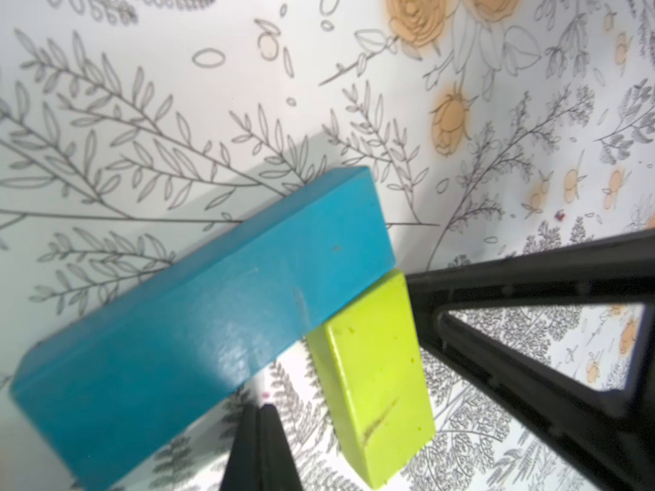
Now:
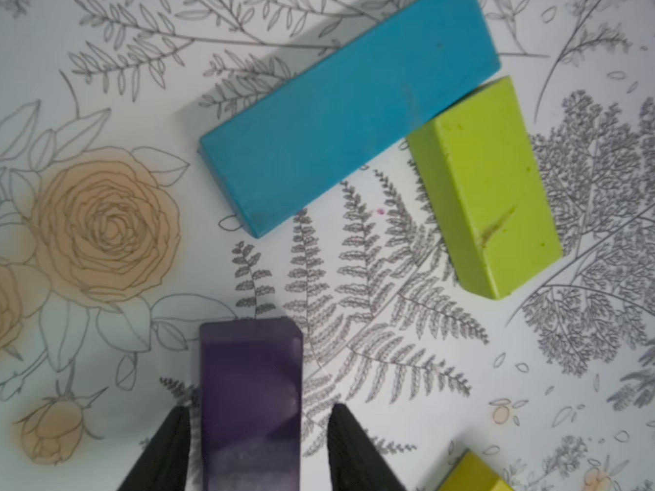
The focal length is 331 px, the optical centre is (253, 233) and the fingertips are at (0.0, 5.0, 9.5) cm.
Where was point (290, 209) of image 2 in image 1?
[146, 455]
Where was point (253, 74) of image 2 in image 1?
[113, 256]
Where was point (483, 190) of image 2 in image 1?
[369, 388]
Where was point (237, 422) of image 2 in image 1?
out of view
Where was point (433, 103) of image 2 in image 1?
[328, 305]
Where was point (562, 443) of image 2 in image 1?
out of view
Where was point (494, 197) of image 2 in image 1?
[379, 393]
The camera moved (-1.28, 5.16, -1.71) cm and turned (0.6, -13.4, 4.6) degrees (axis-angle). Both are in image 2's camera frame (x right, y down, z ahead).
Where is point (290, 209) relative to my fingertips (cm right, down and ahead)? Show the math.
In image 1: (146, 455)
Lens distortion: small
Corrected for the turn = (146, 455) rotated by (-0.6, 13.4, -4.6) degrees = (244, 456)
Disparity in y = 456 - 209 = 247 px
Pixels from centre = 456 - 233 = 223 px
Depth = (focal length * move down - pixels from centre * move ahead) / disparity = (331 * 5.16 - 223 * (-1.71)) / 247 = (1707.96 - (-381.33)) / 247 = 2089.29 / 247 = 8.5 cm
Right of the camera = (x - centre x) * depth / focal length = (290 - 253) * 8.5 / 331 = 1.0 cm
Down from the camera = (y - centre y) * depth / focal length = (209 - 233) * 8.5 / 331 = -0.6 cm
Offset = (right, down, depth) - fingertips = (1.0, -0.6, 8.5) - (0.0, 5.0, 9.5) = (1.0, -5.6, -1.0) cm
Between the fingers? no
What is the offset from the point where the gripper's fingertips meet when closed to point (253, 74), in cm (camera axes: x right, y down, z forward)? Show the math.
In image 1: (113, 256)
Lens distortion: small
Corrected for the turn = (113, 256) rotated by (-0.6, 13.4, -4.6) degrees = (200, 265)
Disparity in y = 265 - 74 = 191 px
Pixels from centre = 265 - 233 = 32 px
Depth = (focal length * move down - pixels from centre * move ahead) / disparity = (331 * 5.16 - 32 * (-1.71)) / 191 = (1707.96 - (-54.72)) / 191 = 1762.68 / 191 = 9.2 cm
Right of the camera ≈ 0.0 cm
Down from the camera ≈ -4.2 cm
Offset = (right, down, depth) - fingertips = (0.0, -4.2, 9.2) - (0.0, 5.0, 9.5) = (0.0, -9.2, -0.3) cm
Between the fingers? no
